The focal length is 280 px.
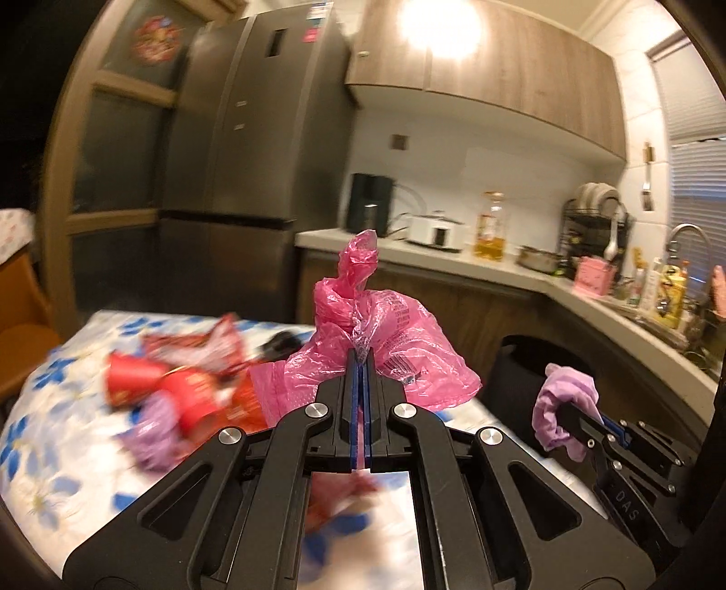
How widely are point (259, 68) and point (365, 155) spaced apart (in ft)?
2.613

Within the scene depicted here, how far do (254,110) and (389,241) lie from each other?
79.8 cm

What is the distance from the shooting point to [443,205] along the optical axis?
55.59 inches

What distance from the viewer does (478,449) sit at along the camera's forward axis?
6.3 centimetres

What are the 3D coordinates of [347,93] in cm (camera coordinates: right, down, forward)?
(-6.5, -97.0, 112.4)

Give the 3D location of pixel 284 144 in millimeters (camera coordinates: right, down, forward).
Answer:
(-260, -494, 829)

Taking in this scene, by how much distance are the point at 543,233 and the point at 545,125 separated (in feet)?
2.093

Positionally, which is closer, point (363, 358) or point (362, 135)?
point (363, 358)

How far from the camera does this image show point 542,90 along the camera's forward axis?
0.839 metres

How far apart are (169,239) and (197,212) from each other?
23.1cm

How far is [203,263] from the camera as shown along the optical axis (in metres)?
1.005

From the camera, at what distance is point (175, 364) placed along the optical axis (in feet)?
0.912

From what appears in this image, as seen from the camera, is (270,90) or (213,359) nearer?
(213,359)

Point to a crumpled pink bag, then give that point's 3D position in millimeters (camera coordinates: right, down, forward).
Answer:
(386, 336), at (12, 23, 132)

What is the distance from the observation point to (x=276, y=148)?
32.96 inches

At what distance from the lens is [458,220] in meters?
1.413

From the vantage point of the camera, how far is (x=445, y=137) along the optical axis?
132.2 cm

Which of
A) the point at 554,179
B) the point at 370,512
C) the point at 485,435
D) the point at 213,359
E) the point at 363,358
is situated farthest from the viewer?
the point at 554,179
